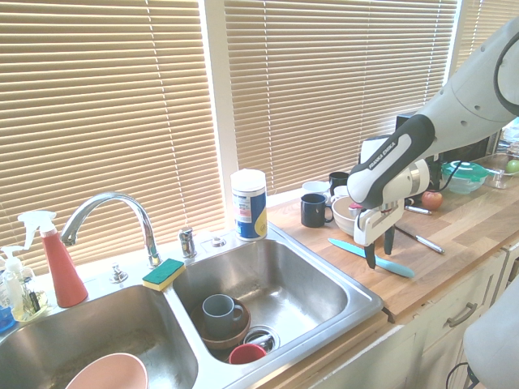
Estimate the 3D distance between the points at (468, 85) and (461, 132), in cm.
7.1
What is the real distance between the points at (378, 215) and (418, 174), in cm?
16.5
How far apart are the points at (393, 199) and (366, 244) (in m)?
0.154
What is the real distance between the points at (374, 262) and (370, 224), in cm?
12.9
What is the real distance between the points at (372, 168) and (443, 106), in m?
0.168
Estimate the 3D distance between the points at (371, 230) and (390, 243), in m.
0.143
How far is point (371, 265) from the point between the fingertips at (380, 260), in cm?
5.1
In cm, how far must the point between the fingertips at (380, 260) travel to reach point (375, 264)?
5.2
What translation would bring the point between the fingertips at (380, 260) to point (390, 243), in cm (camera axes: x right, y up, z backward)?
2.9, 4.6, -0.5
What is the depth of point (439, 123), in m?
0.504
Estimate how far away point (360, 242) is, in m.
0.790
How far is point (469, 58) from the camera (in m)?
0.462
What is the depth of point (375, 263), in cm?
84.8
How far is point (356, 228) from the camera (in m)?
0.788
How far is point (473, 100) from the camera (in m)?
0.457
